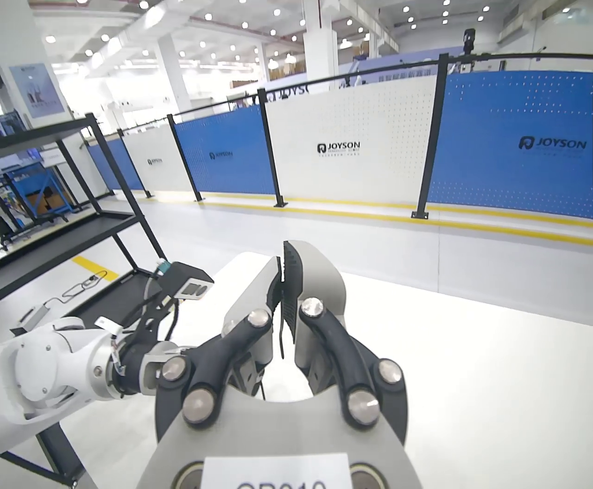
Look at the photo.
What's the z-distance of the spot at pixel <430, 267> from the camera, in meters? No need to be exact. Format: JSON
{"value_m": 1.51}
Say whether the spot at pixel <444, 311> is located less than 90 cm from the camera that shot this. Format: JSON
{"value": true}
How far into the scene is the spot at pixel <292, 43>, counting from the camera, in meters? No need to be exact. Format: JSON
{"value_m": 5.11}
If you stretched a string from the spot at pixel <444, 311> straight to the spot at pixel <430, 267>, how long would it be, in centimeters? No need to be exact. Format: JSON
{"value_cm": 125}
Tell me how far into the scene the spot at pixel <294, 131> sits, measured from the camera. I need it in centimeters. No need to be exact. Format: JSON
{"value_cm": 223}
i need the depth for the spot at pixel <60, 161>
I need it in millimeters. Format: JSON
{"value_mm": 2269}
